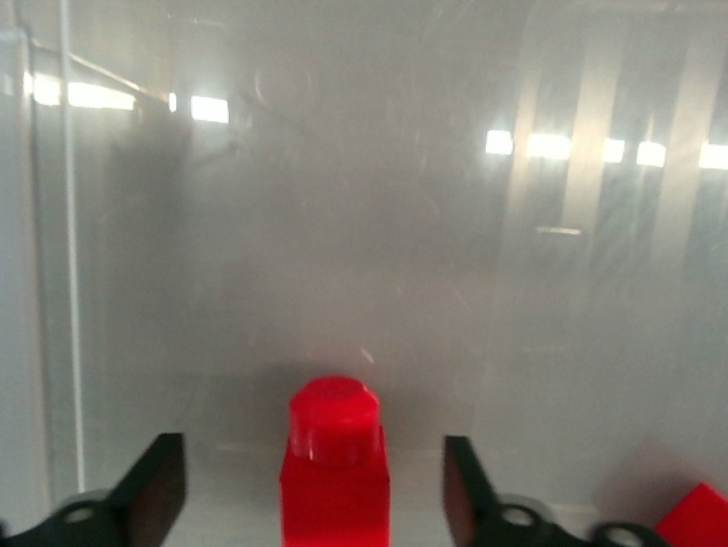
<question>What's the camera depth reading for pixel (610,414)? Tell me briefly.</question>
<answer>Close to 17.9cm.</answer>
<question>Pixel (343,266) or the red block near (335,513), farther from camera? Tell me briefly.</question>
<answer>I think pixel (343,266).</answer>
<question>What is the depth value of pixel (490,31)? Tell me briefly.</question>
<answer>The camera is 15.2cm from pixel (490,31).</answer>
<question>Would you say pixel (642,262) sits under 29cm away from the camera?</question>
<answer>Yes.</answer>
<question>What depth does the camera see pixel (291,244) at? Tell me briefly.</question>
<answer>Its depth is about 16.4cm.</answer>
<question>How far does the camera sit from pixel (263,540)? Tell me briefly.</question>
<answer>About 18.6cm from the camera.</answer>
<question>Does pixel (716,442) fall at a range of less than 10cm from the camera?</question>
<answer>No.</answer>
